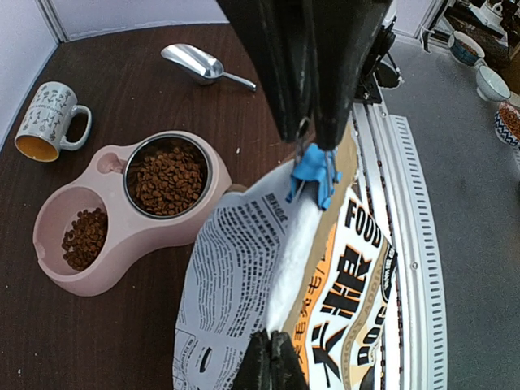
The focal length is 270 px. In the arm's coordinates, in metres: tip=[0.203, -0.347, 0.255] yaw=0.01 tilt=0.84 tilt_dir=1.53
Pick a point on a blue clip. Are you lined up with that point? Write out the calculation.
Blue clip: pixel (317, 164)
Spot straight below the gripper: (258, 325)
Gap right in the picture ~ 0.016 m
Gap up in the picture ~ 0.066 m
Picture right, in the arm's axes = (cos(yaw), sin(yaw)) = (cos(0.01), sin(0.01)) = (1.000, 0.010)
Picture up, in the arm's axes = (-sin(yaw), cos(yaw)) = (-0.010, 1.000)
Move = gap right * picture right + gap up * picture up = 0.016 * (1.000, 0.010) + 0.066 * (-0.010, 1.000) = (0.015, 0.066) m
Goal = tip + move = (0.203, -0.347) + (0.015, 0.066) = (0.218, -0.281) m
Distance to move = sqrt(0.015**2 + 0.066**2) = 0.068 m
Lined up (within 0.02 m)? 0.068 >= 0.02, so no
